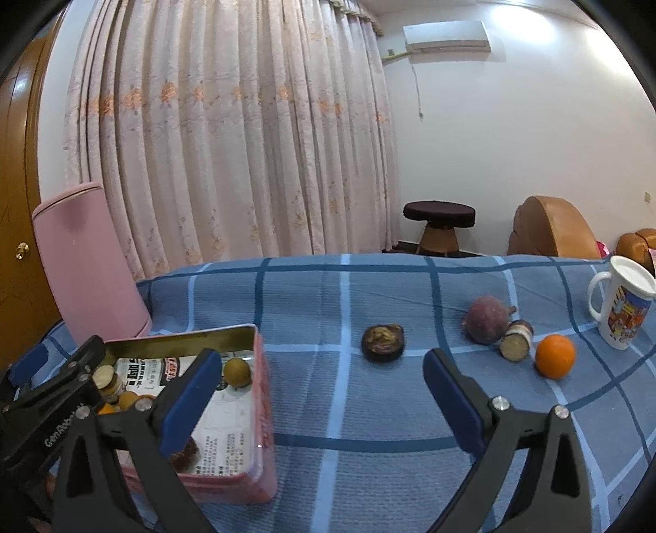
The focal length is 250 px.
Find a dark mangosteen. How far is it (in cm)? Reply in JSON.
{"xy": [383, 342], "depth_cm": 22.1}
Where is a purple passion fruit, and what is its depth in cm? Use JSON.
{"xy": [487, 320], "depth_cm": 20.2}
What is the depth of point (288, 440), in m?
0.159
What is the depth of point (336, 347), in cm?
24.7
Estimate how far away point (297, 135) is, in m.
1.238
